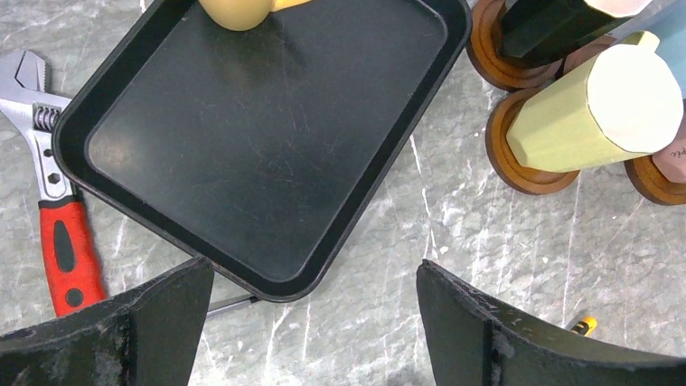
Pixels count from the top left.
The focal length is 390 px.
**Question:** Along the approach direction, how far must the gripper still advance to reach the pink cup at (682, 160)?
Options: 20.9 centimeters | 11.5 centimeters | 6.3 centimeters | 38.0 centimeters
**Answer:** 20.9 centimeters

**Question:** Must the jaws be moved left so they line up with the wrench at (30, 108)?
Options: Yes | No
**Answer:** Yes

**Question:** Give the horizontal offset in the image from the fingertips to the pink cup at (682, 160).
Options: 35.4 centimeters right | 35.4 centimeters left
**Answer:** 35.4 centimeters right

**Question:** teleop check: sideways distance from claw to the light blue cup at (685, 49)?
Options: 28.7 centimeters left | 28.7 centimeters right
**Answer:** 28.7 centimeters right

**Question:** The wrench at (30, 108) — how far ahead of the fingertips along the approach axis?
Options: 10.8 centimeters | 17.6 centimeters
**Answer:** 17.6 centimeters

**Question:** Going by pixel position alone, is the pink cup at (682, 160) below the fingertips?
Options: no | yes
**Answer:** no

